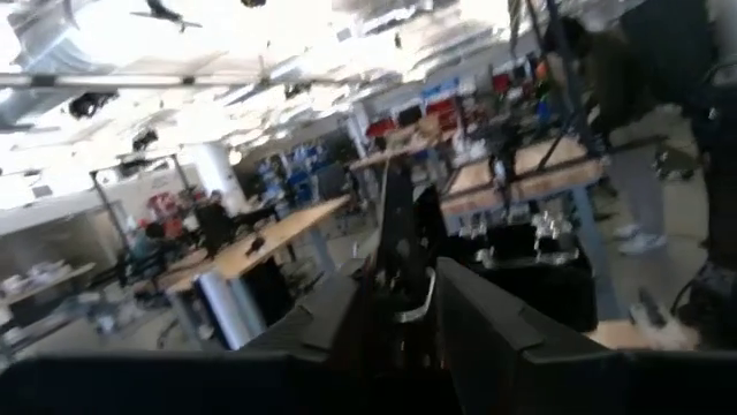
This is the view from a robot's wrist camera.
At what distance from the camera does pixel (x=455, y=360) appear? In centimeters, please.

8.7 cm.

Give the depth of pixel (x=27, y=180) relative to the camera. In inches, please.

164.1 in.

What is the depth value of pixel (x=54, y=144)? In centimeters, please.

432.0 cm.

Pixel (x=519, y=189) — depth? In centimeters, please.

173.3 cm.

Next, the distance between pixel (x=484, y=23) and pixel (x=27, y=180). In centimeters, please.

591.9 cm.

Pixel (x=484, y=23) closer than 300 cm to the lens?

No.

